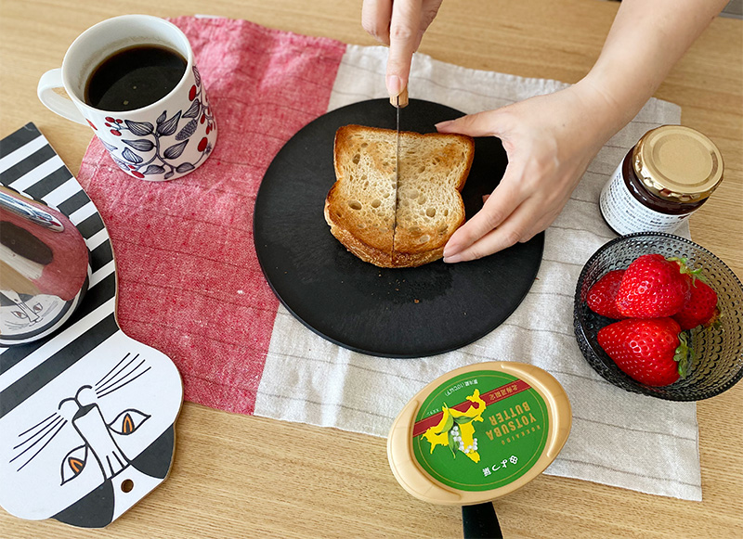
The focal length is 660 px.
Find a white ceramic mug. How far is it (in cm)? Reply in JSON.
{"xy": [146, 126], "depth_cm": 45.5}
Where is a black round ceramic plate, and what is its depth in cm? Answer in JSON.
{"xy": [368, 286], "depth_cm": 48.2}
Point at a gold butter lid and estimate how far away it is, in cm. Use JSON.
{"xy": [478, 433], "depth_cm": 41.8}
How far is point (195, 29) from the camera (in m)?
0.585
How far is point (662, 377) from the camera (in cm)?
42.2
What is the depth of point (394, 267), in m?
0.487
